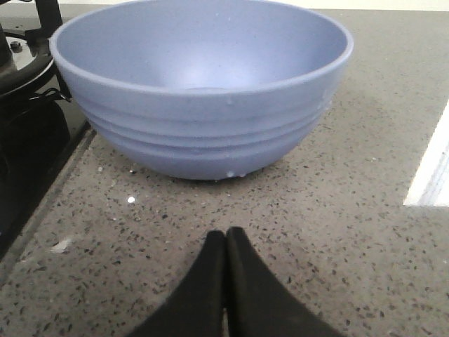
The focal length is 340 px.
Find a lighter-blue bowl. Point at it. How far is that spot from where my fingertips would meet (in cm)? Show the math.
Where the fingertips would meet: pixel (229, 254), depth ≈ 11.7 cm
Lighter-blue bowl: pixel (147, 60), depth ≈ 24.3 cm
Ahead = object depth − fingertip depth = 24.3 − 11.7 = 12.6 cm
Right of the fingertips ≈ -5.7 cm
Down from the fingertips ≈ -10.3 cm
Straight-line distance = √(ahead² + right² + down²) = √(12.6² + (-5.7)² + (-10.3)²) = 17.2 cm
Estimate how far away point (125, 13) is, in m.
0.225
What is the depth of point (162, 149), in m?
0.145
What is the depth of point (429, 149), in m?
0.228
